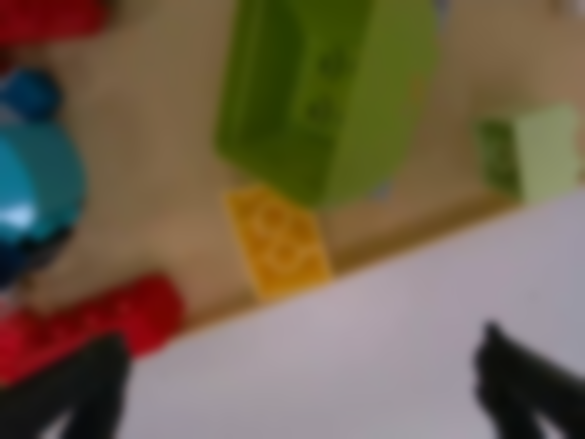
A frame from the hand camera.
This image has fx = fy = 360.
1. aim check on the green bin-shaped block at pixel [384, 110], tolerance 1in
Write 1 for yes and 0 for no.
0
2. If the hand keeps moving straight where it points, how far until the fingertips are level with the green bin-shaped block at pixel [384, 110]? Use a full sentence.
In the gripper's forward direction, the gap from the tips to the green bin-shaped block at pixel [384, 110] measures 1.2in.
